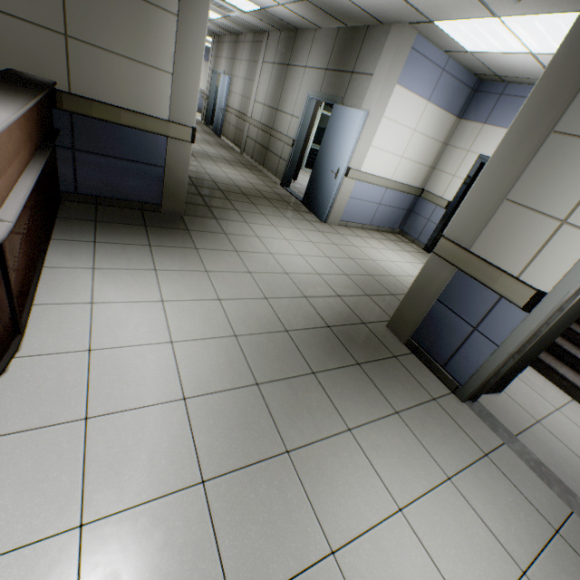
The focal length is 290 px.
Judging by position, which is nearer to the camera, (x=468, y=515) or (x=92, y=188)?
(x=468, y=515)

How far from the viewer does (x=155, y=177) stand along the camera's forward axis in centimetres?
371

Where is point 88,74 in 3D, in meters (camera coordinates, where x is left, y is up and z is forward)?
(2.02, 2.16, 2.91)

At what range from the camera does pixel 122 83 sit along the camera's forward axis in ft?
10.0

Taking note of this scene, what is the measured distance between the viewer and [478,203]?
96.8 inches

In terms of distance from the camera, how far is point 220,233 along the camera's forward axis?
401cm

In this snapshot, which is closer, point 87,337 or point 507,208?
point 87,337

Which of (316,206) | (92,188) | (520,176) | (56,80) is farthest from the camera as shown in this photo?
(316,206)

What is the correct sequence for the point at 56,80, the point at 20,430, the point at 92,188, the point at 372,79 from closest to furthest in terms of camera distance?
the point at 20,430
the point at 56,80
the point at 92,188
the point at 372,79

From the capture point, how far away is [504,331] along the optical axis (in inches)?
92.0

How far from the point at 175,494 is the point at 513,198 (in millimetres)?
2993

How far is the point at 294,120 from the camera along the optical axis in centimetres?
709

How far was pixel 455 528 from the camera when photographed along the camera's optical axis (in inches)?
65.3

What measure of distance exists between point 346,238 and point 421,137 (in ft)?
8.59

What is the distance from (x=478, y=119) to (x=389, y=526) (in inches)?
274

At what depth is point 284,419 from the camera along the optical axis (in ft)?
6.25

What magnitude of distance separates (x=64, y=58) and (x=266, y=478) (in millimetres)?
4005

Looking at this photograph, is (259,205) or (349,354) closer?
(349,354)

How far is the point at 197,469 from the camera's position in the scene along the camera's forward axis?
1.50 metres

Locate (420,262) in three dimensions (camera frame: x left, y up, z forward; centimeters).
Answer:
(-263, 56, 582)

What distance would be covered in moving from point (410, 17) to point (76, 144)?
481 cm

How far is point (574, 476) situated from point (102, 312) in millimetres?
3871

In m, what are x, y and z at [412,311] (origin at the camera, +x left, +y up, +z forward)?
(-1.27, -0.22, 3.00)
